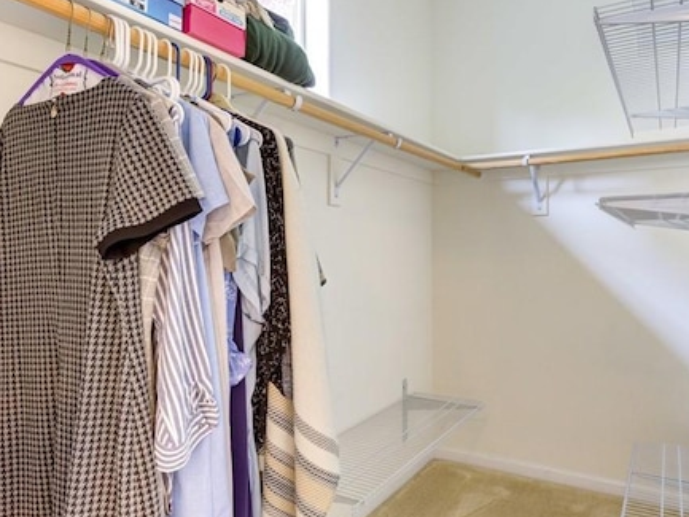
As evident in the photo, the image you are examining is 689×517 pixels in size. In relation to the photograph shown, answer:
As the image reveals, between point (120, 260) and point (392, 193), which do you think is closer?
point (120, 260)

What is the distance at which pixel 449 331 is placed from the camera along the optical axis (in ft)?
8.07

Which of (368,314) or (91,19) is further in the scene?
(368,314)

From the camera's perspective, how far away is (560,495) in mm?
2043

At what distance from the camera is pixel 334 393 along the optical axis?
72.0 inches

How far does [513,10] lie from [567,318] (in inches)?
59.4

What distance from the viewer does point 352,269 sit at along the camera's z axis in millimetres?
1928

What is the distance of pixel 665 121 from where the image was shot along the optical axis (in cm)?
189

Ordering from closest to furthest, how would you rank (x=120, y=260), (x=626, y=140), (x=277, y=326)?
1. (x=120, y=260)
2. (x=277, y=326)
3. (x=626, y=140)

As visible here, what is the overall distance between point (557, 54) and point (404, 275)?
1257 mm

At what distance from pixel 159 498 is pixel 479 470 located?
199 cm

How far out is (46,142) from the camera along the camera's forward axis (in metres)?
0.84

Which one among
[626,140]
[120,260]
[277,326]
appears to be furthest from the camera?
[626,140]

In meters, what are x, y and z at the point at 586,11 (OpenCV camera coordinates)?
(1.10, -1.12, 2.08)

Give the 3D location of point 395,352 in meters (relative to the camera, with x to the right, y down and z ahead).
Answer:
(0.24, 0.43, 2.18)

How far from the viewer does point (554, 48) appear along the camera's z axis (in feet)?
7.10

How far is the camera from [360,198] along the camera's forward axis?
77.3 inches

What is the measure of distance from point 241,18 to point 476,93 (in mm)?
1580

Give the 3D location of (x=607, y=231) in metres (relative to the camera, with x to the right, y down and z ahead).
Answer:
(1.18, -0.12, 2.05)

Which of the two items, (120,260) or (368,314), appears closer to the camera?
(120,260)

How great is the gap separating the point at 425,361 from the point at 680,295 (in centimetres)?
120

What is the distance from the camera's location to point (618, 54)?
3.58 ft

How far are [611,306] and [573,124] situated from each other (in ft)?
2.78
